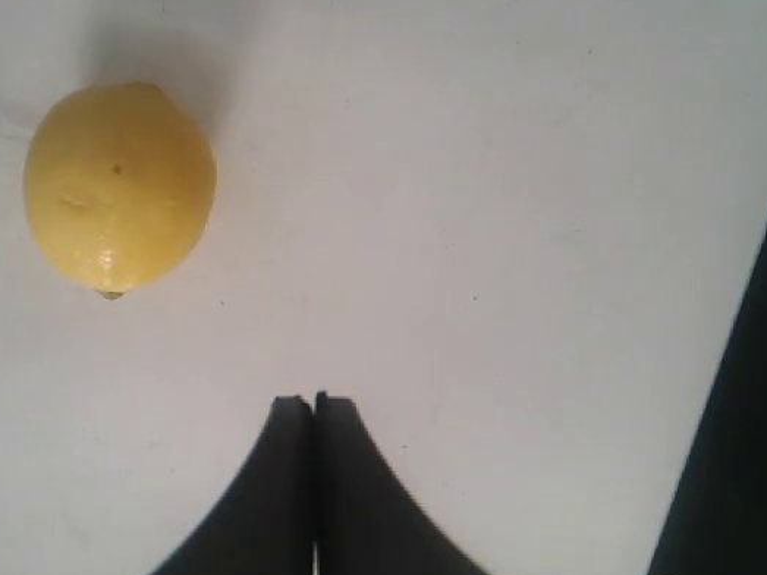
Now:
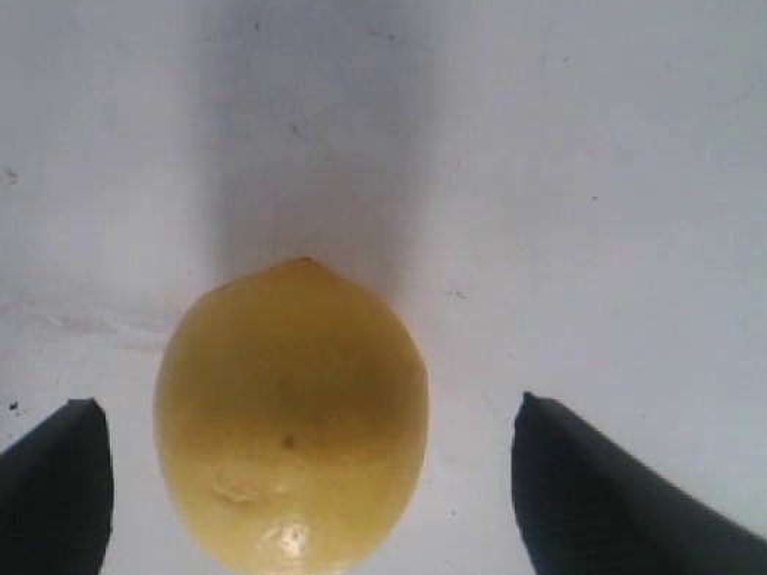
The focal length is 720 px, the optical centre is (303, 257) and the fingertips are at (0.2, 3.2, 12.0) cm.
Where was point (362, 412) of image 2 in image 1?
[171, 166]
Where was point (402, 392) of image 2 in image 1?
[199, 170]
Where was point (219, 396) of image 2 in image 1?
[76, 136]
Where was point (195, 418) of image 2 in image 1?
[57, 149]
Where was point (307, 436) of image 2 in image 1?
[130, 171]
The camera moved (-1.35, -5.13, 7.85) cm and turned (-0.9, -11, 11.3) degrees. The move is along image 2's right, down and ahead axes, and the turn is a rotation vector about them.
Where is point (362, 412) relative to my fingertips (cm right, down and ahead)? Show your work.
In image 1: (171, 166)
Lens distortion: small
Without the rotation = (171, 166) rotated by (0.9, 11, -11.3) degrees = (294, 170)
Shift in y = 170 − 412 = -242 px
Pixels from centre = 170 − 257 = -87 px
Depth = (focal length × move down − pixels from centre × move ahead) ÷ shift = (720 × (-5.13) − (-87) × 7.85) ÷ (-242) = (-3693.6 − (-682.95)) ÷ (-242) = -3010.65 ÷ (-242) = 12.4 cm
Right of the camera = (x − centre x) × depth ÷ focal length = (362 − 303) × 12.4 ÷ 720 = 1.0 cm
Down from the camera = (y − centre y) × depth ÷ focal length = (412 − 257) × 12.4 ÷ 720 = 2.7 cm
From the fingertips = (right, down, depth) − fingertips = (1.0, 2.7, 12.4) − (0.2, 3.2, 12.0) = (0.8, -0.5, 0.4) cm
Is that point where the fingertips would close? maybe
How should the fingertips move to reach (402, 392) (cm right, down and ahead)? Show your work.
In image 1: (199, 170)
Lens distortion: small
Without the rotation = (199, 170) rotated by (0.9, 11, -11.3) degrees = (321, 168)
Shift in y = 168 − 392 = -224 px
Pixels from centre = 168 − 257 = -89 px
Depth = (focal length × move down − pixels from centre × move ahead) ÷ shift = (720 × (-5.13) − (-89) × 7.85) ÷ (-224) = (-3693.6 − (-698.65)) ÷ (-224) = -2994.95 ÷ (-224) = 13.4 cm
Right of the camera = (x − centre x) × depth ÷ focal length = (402 − 303) × 13.4 ÷ 720 = 1.8 cm
Down from the camera = (y − centre y) × depth ÷ focal length = (392 − 257) × 13.4 ÷ 720 = 2.5 cm
From the fingertips = (right, down, depth) − fingertips = (1.8, 2.5, 13.4) − (0.2, 3.2, 12.0) = (1.6, -0.7, 1.4) cm
Is that point where the fingertips would close? no
